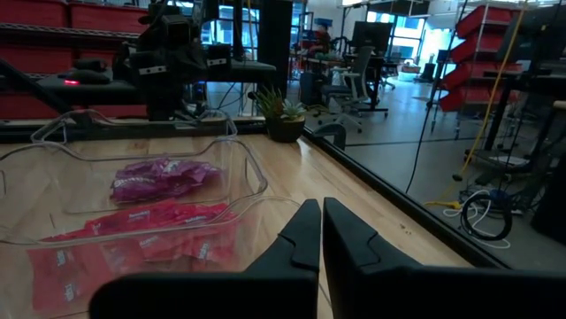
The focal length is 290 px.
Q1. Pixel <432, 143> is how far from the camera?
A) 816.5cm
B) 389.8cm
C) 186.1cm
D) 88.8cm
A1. B)

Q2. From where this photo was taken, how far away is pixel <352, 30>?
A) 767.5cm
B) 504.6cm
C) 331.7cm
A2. B)

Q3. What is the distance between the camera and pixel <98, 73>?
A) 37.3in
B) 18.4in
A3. A)

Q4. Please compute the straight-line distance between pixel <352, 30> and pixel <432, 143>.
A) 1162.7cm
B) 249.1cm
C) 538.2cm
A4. B)

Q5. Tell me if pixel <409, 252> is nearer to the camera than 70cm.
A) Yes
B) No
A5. A)

